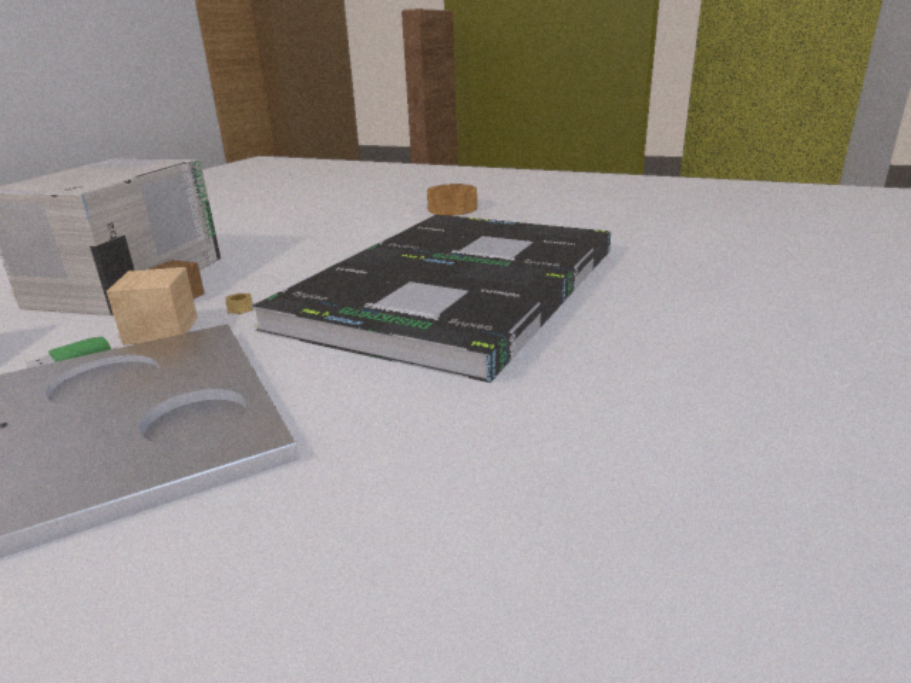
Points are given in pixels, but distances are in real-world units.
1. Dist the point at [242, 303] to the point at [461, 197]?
about 28cm
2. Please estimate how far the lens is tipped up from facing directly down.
about 64 degrees
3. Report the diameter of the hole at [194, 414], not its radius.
about 5cm
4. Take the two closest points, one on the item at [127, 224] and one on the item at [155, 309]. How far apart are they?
about 2cm
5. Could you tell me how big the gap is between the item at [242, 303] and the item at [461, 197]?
about 25cm
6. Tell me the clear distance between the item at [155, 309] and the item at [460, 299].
about 4cm
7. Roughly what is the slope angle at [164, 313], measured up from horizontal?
about 90 degrees
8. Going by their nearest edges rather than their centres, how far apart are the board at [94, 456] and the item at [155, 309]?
about 1cm
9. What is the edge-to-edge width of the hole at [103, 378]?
about 5cm
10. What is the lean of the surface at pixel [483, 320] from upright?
about 90 degrees
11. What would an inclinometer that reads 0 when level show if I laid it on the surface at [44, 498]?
about 0 degrees
